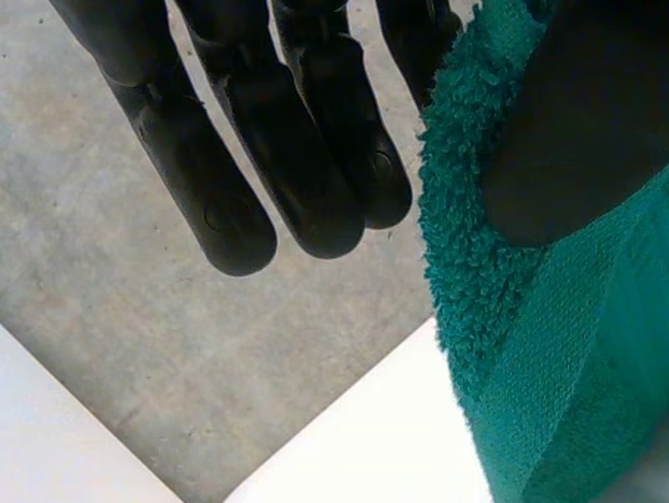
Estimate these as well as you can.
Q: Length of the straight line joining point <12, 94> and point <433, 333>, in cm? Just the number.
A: 47.9
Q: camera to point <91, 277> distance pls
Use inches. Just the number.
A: 24.3
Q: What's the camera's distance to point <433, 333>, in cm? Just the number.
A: 58.5
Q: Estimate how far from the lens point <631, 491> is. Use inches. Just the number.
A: 8.9
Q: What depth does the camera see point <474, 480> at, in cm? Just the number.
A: 31.8
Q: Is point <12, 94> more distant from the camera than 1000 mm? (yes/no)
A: No.
